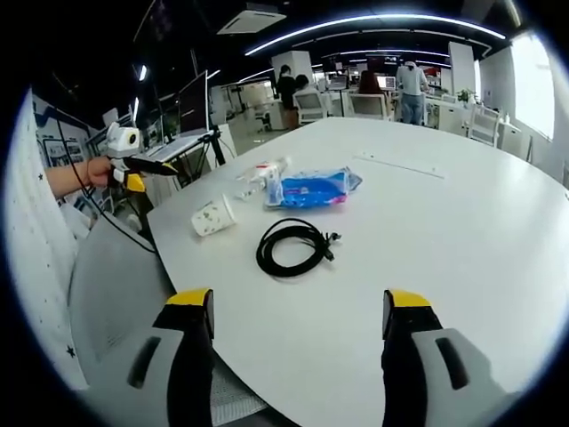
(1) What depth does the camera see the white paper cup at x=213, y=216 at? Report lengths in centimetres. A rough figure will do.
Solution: 33 centimetres
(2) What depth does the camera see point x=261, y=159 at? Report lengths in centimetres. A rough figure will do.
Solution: 66 centimetres
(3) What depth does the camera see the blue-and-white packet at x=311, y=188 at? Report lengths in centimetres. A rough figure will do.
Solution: 38 centimetres
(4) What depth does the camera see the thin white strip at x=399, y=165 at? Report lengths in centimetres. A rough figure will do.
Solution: 46 centimetres
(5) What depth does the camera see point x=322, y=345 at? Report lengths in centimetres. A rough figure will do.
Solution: 17 centimetres
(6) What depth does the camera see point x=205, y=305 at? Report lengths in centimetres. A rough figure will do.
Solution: 8 centimetres
